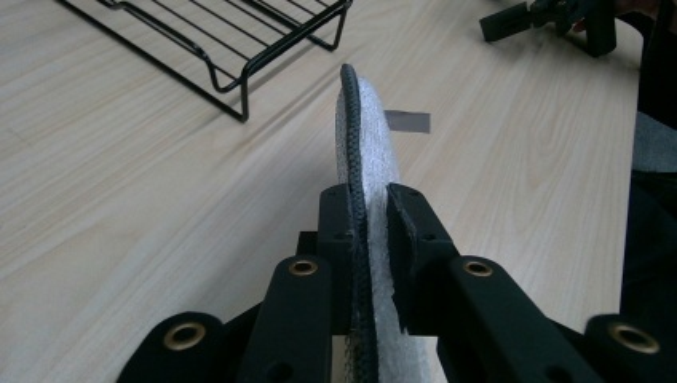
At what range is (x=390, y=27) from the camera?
0.317 m

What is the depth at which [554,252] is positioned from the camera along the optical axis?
0.709 feet

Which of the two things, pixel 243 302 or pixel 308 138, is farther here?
pixel 308 138

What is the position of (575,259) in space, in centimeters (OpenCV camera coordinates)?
(14.9, 4.3, 21.6)

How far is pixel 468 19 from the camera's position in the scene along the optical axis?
1.168 feet

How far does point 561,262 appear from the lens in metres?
0.213

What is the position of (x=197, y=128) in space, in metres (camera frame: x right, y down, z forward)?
(-0.086, -0.039, 0.211)

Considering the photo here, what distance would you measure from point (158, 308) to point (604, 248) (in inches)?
10.47

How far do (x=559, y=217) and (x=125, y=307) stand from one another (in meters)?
0.259

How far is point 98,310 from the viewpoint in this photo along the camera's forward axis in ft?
0.488

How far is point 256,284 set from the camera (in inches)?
6.63

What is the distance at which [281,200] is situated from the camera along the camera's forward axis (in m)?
0.196

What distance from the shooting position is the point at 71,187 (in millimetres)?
175

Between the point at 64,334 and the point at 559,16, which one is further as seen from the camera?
the point at 559,16

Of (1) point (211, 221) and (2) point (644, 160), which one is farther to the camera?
(2) point (644, 160)

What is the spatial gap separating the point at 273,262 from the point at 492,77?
255 millimetres

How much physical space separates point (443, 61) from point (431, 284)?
0.899 feet
